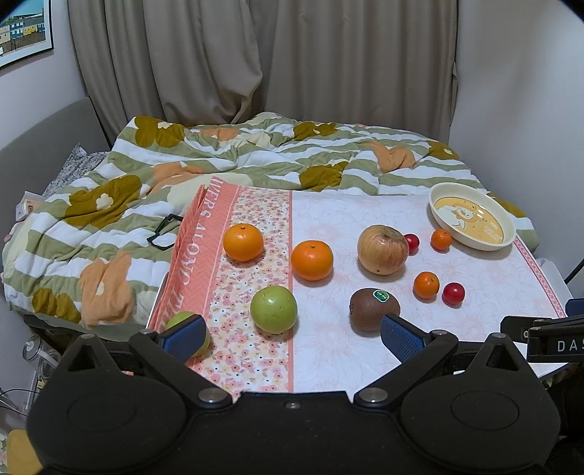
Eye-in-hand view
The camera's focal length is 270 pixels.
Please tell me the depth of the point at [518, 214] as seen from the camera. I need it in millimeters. Approximately 620 millimeters.
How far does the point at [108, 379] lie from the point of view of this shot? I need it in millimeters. The depth is 58 millimeters.
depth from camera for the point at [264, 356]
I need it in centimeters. Approximately 29.6 centimeters.
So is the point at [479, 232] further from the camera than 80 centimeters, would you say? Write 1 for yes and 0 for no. 0
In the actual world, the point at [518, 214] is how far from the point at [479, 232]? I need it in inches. About 15.5 inches apart.
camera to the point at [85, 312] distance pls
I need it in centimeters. Roughly 58.6 centimeters from the viewpoint.
